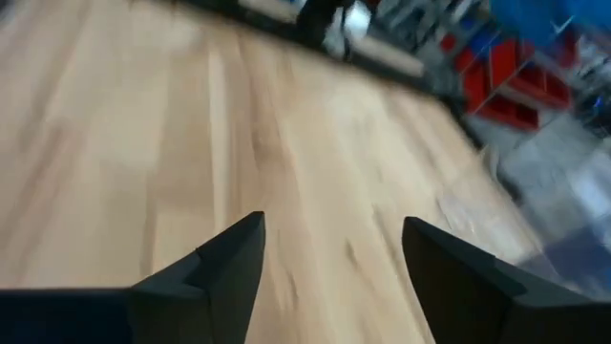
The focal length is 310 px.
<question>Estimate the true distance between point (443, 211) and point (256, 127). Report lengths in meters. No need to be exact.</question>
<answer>0.27 meters</answer>
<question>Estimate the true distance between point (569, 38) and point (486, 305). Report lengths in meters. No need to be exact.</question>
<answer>3.29 meters</answer>
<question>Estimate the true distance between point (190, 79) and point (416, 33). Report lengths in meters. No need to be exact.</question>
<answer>3.60 meters</answer>
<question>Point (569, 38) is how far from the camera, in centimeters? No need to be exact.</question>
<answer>241 centimeters</answer>
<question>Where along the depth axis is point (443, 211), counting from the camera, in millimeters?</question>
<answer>422 millimeters</answer>
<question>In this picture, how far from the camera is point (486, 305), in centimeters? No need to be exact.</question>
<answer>6 centimeters</answer>
